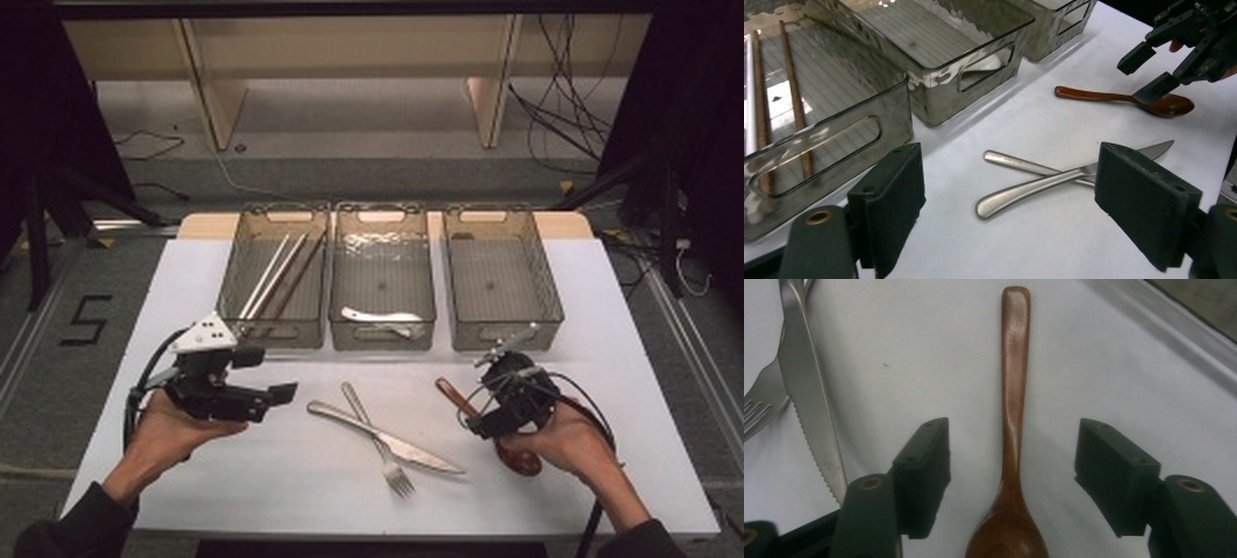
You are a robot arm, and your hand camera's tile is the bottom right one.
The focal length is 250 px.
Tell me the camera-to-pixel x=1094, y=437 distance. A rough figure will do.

~3 in

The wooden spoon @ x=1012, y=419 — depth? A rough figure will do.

~5 in

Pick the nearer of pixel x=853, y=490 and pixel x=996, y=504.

pixel x=853, y=490

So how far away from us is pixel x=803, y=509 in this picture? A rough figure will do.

~5 in

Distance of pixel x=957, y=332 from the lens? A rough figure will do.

~6 in

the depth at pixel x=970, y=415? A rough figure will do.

~5 in

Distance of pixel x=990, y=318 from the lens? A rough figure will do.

~6 in

